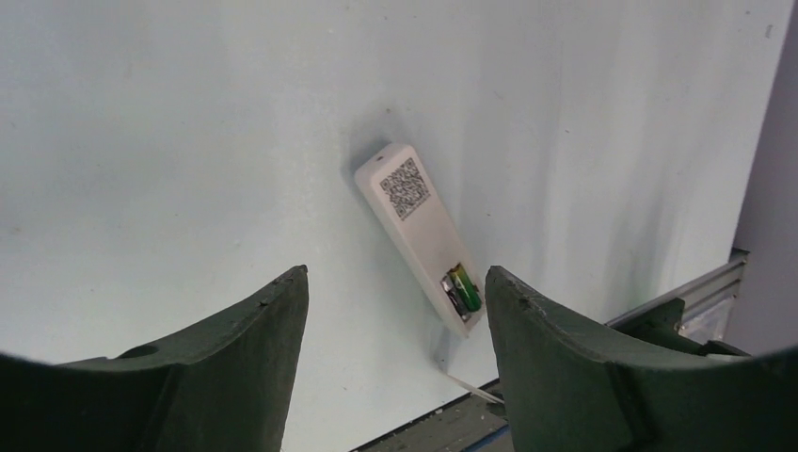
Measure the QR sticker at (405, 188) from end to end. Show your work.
Actual size ≈ 2.4 cm
Edge pixels: (390, 202), (421, 176)
Apparent size = √((421 - 390)² + (202 - 176)²) = 40 px
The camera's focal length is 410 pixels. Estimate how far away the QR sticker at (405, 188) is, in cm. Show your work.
Distance = focal length × actual size / apparent size = 410 × 2.4 / 40 = 24.6 cm
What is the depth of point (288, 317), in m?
0.122
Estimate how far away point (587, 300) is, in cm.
41.8
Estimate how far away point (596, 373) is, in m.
0.066
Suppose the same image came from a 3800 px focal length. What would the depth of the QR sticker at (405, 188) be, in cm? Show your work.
Distance = focal length × actual size / apparent size = 3800 × 2.4 / 40 = 228.0 cm
